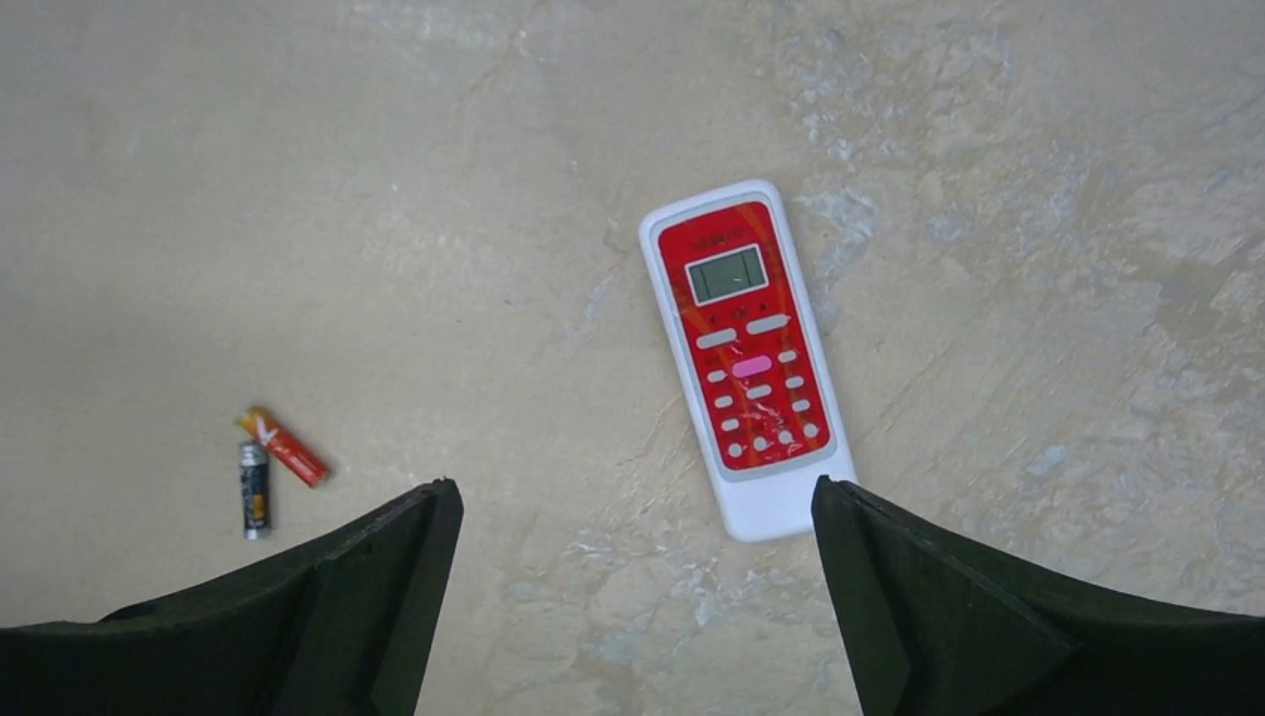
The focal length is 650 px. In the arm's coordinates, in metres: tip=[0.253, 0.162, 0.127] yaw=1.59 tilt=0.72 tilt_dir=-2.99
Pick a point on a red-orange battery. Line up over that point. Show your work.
Red-orange battery: at (257, 421)
Where the gripper would land: (671, 403)
Gap right in the image: about -0.172 m
Gap up in the image: about -0.009 m
Image right, in the arm's axes = (cos(yaw), sin(yaw)) = (cos(1.59), sin(1.59)) = (-0.019, 1.000)
Image up, in the arm's axes = (-sin(yaw), cos(yaw)) = (-1.000, -0.019)
Move = gap right * image right + gap up * image up = -0.172 * (-0.019, 1.000) + (-0.009) * (-1.000, -0.019) = (0.012, -0.172) m
Goal = tip + move = (0.253, 0.162) + (0.012, -0.172) = (0.265, -0.010) m
Distance to move = sqrt(0.012^2 + (-0.172)^2) = 0.172 m
Lined up before the move (within 0.02 m)? 0.172 >= 0.02, so no
